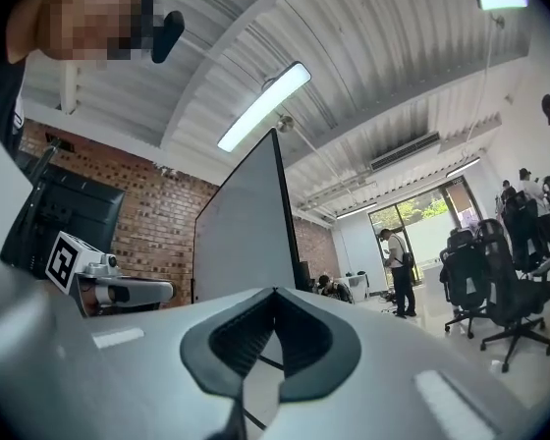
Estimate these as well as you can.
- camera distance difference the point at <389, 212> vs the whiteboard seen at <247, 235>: 2.8 m
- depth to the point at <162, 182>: 1.4 m
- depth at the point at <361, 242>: 3.8 m
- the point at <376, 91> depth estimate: 1.1 m
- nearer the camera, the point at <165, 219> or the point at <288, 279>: the point at <288, 279>
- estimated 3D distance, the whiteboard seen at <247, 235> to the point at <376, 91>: 2.0 m
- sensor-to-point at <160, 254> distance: 1.2 m
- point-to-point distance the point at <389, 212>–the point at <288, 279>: 4.3 m
